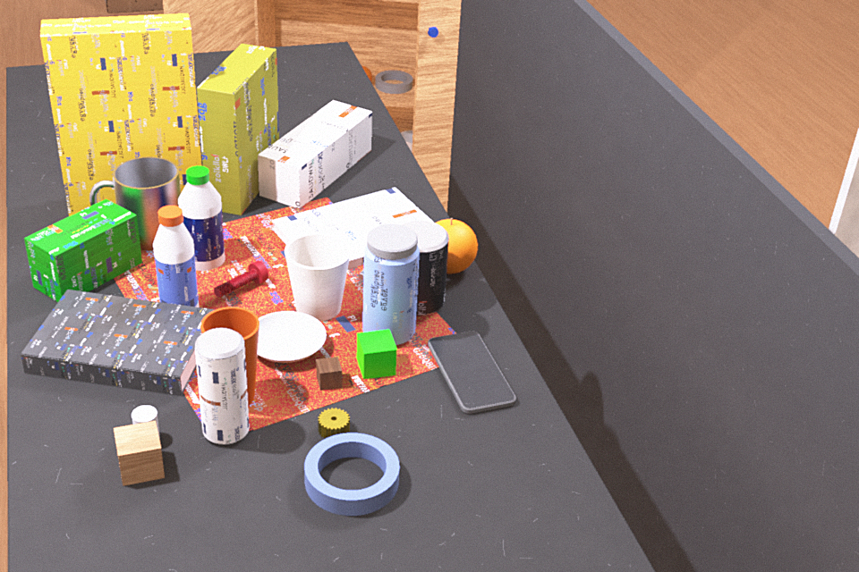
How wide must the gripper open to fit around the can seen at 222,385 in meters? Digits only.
0.05
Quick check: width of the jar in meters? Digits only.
0.07
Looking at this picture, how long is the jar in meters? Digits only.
0.14
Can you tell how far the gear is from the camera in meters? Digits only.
1.31
